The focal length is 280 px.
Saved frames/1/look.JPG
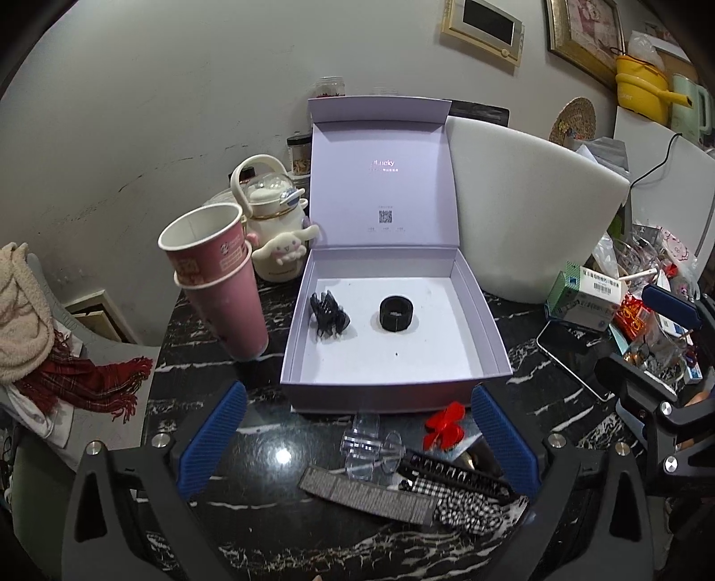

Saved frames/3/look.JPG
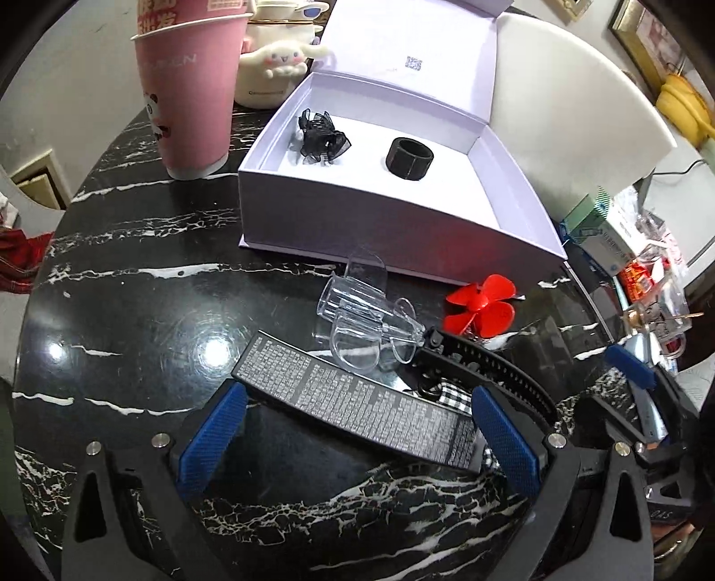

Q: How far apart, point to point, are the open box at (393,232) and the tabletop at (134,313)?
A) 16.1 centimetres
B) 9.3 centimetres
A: A) 16.1 centimetres
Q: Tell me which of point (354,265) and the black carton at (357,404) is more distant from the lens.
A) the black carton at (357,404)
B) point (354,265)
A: B) point (354,265)
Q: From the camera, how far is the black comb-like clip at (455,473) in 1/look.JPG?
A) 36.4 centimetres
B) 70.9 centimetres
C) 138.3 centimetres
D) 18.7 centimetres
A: D) 18.7 centimetres
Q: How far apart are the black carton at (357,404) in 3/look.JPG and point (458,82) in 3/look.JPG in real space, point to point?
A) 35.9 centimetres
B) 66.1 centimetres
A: A) 35.9 centimetres
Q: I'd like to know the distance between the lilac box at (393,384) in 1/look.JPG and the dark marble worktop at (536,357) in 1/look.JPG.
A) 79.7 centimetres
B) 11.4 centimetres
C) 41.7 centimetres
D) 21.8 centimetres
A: D) 21.8 centimetres
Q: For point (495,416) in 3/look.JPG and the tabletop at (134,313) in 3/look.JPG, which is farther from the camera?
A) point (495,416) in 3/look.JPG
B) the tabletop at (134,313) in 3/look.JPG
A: B) the tabletop at (134,313) in 3/look.JPG
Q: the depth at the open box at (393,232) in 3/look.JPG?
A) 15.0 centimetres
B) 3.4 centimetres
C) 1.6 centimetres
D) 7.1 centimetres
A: A) 15.0 centimetres
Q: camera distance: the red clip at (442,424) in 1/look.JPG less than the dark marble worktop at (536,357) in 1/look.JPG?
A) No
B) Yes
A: B) Yes
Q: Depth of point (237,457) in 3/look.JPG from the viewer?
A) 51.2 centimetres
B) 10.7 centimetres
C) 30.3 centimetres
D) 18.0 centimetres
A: B) 10.7 centimetres
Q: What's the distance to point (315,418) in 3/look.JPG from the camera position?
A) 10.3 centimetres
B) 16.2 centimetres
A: A) 10.3 centimetres
